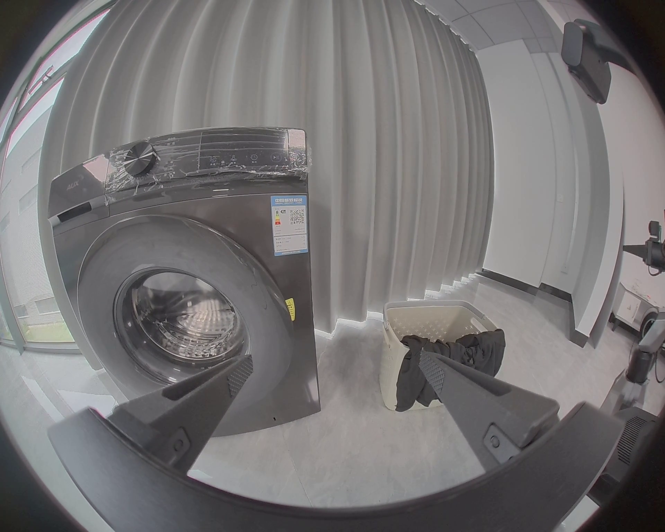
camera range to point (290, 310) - 37.6 cm
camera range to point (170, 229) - 21.9 cm
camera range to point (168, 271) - 24.9 cm
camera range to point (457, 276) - 155.7 cm
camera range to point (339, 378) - 71.4 cm
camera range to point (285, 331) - 34.7 cm
